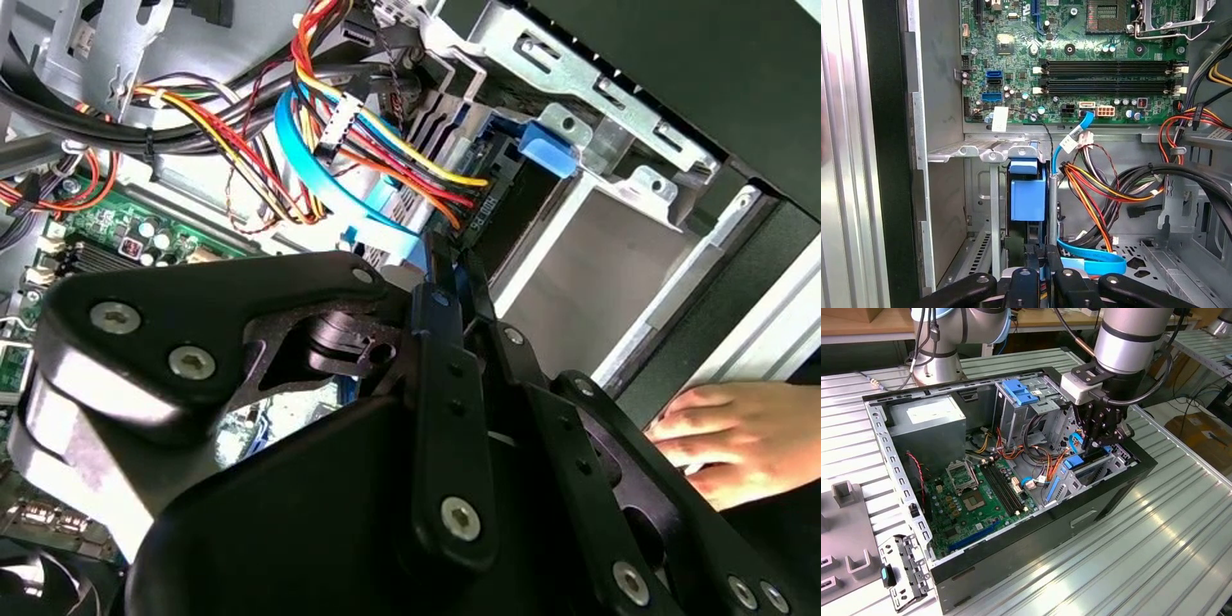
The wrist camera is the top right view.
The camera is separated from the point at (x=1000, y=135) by 0.304 metres.
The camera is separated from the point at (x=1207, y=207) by 0.303 metres.
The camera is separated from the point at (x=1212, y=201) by 0.212 metres.
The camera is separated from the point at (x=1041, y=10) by 0.275 metres.
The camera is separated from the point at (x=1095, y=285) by 0.105 metres.
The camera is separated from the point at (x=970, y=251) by 0.273 metres.
